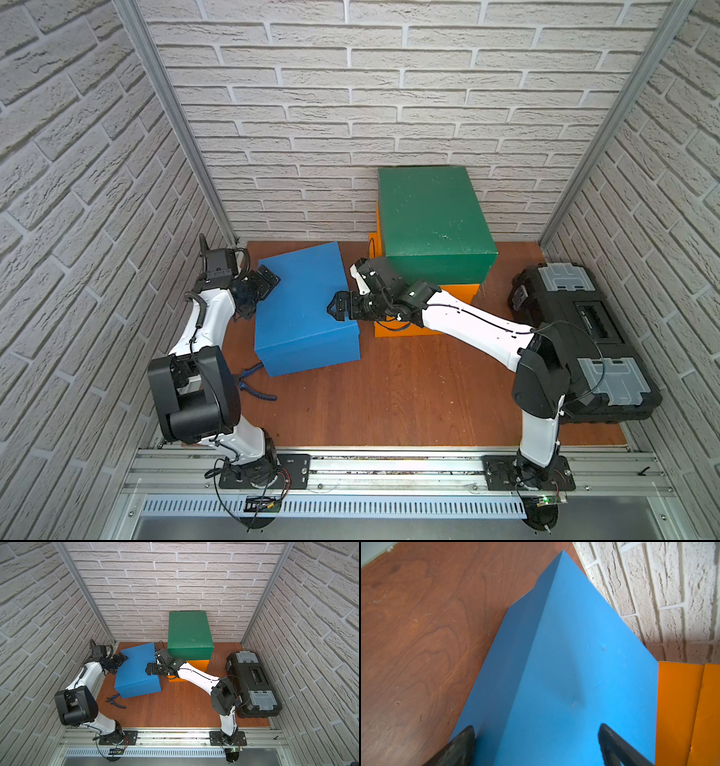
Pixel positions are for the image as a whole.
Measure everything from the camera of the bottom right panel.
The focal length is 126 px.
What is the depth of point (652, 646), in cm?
43.1
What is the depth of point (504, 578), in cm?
21.2
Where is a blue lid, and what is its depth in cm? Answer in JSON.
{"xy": [574, 668], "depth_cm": 11.2}
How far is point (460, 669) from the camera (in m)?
0.185
